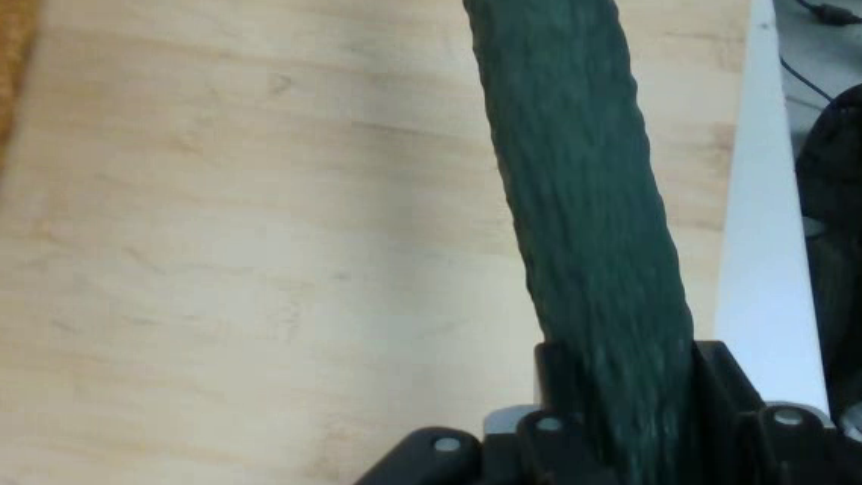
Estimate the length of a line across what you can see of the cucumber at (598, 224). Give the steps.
Actual size ~ 3.2 cm
Edges: (518, 244), (664, 209)
Apparent size = sqrt((664 - 518)**2 + (244 - 209)**2) = 150 px
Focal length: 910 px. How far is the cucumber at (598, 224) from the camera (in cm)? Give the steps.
Distance from the camera = focal length * actual size / apparent size = 910 * 3.2 / 150 = 19.4 cm
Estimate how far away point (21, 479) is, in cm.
33.4
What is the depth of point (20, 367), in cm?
34.8
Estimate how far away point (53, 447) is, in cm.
33.8
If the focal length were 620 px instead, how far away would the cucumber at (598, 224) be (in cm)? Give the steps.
Distance from the camera = focal length * actual size / apparent size = 620 * 3.2 / 150 = 13.2 cm
